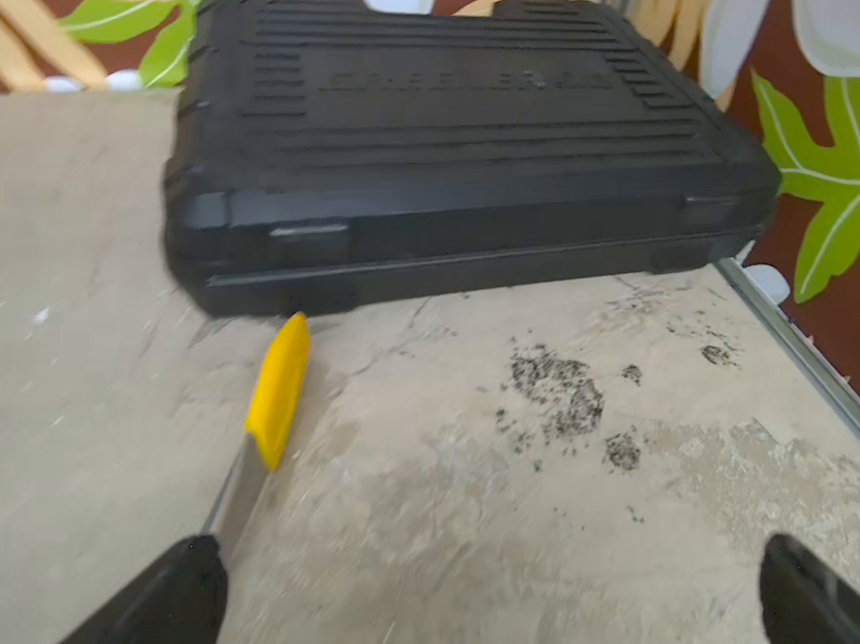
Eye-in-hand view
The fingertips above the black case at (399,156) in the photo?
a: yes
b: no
b
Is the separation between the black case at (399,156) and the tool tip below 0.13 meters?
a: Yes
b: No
b
